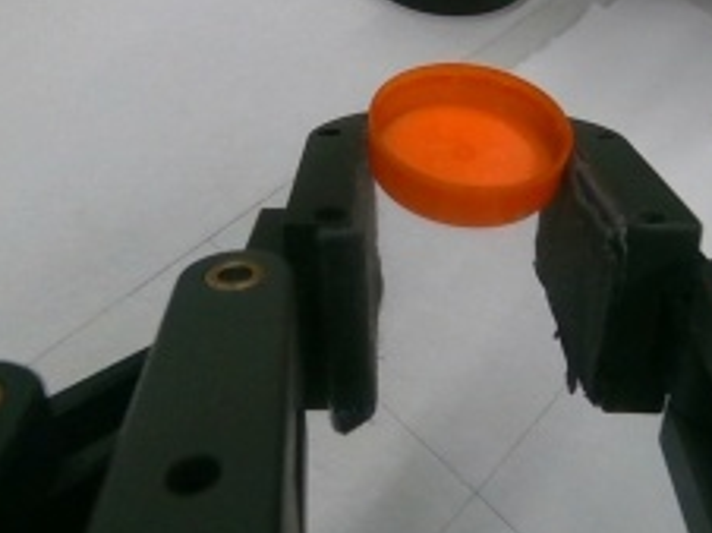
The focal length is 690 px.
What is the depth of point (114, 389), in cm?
7.4
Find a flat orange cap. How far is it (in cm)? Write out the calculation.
Location: (470, 146)
Opposite edges: (370, 145), (571, 145)
Apparent size = 571 − 370 = 201 px
Real size ≈ 3.2 cm
Depth = focal length × real size / apparent size = 690 × 3.2 / 201 = 11.0 cm
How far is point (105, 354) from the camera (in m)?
0.159
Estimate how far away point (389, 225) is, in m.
0.188
